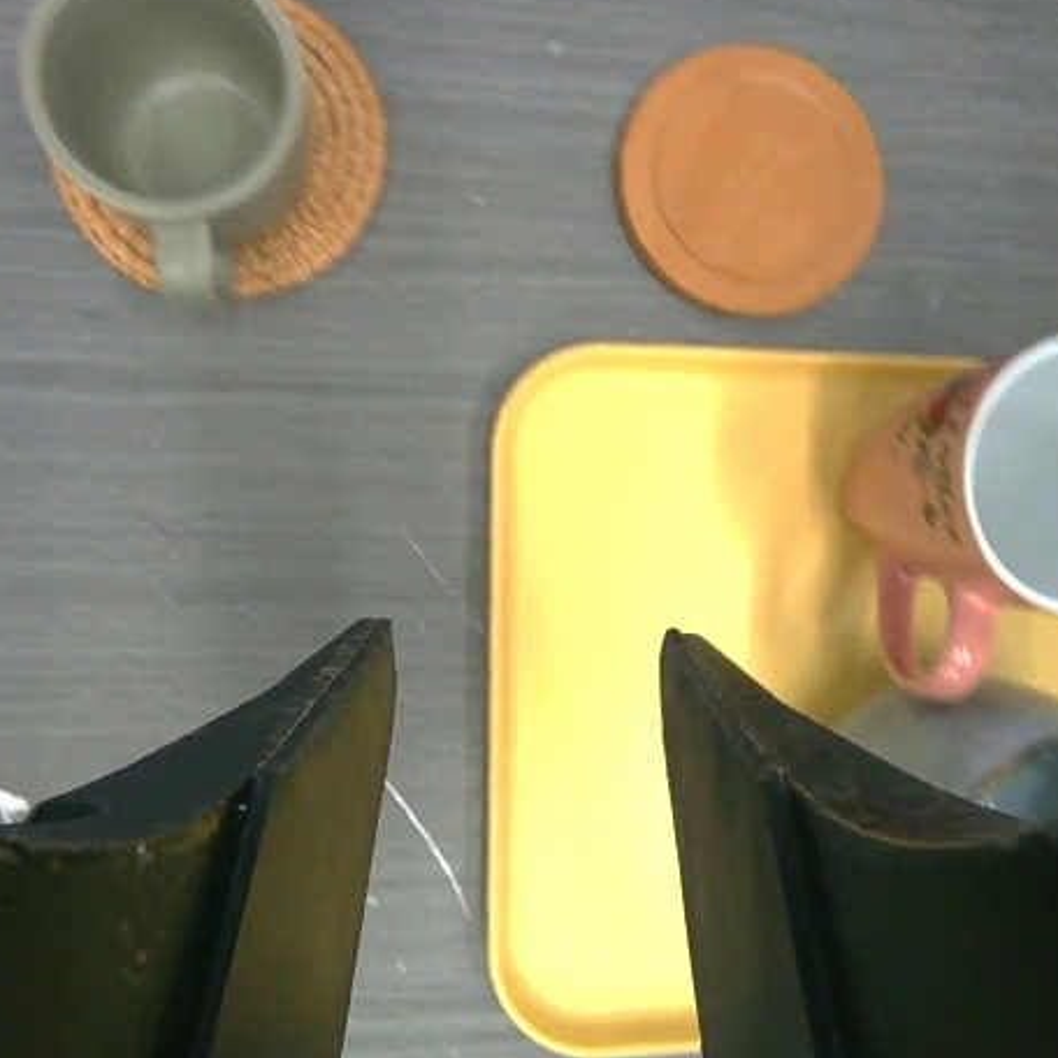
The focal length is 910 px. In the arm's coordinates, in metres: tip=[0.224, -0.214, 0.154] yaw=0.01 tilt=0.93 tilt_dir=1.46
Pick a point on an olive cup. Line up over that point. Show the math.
Olive cup: at (165, 100)
Going straight down, the gripper lands at: (451, 615)
Offset right in the picture ≈ -0.088 m
Offset up in the picture ≈ 0.153 m
Picture right, in the arm's axes = (cos(yaw), sin(yaw)) = (cos(0.01), sin(0.01)) = (1.000, 0.010)
Picture up, in the arm's axes = (-sin(yaw), cos(yaw)) = (-0.010, 1.000)
Move = offset right × picture right + offset up × picture up = -0.088 × (1.000, 0.010) + 0.153 × (-0.010, 1.000) = (-0.090, 0.152) m
Target = tip + move = (0.224, -0.214) + (-0.090, 0.152) = (0.134, -0.062) m
Distance to move = √((-0.090)² + 0.152²) = 0.177 m
Lined up before moving (within 0.02 m)? 0.177 ≥ 0.02, so no
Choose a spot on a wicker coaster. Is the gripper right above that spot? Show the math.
Wicker coaster: at (323, 205)
Going straight down, the gripper lands at: (451, 615)
Offset right in the picture ≈ -0.042 m
Offset up in the picture ≈ 0.125 m
Picture right, in the arm's axes = (cos(yaw), sin(yaw)) = (cos(0.01), sin(0.01)) = (1.000, 0.010)
Picture up, in the arm's axes = (-sin(yaw), cos(yaw)) = (-0.010, 1.000)
Move = offset right × picture right + offset up × picture up = -0.042 × (1.000, 0.010) + 0.125 × (-0.010, 1.000) = (-0.043, 0.125) m
Target = tip + move = (0.224, -0.214) + (-0.043, 0.125) = (0.181, -0.089) m
Distance to move = √((-0.043)² + 0.125²) = 0.132 m
Lined up (within 0.02 m)? 0.132 ≥ 0.02, so no
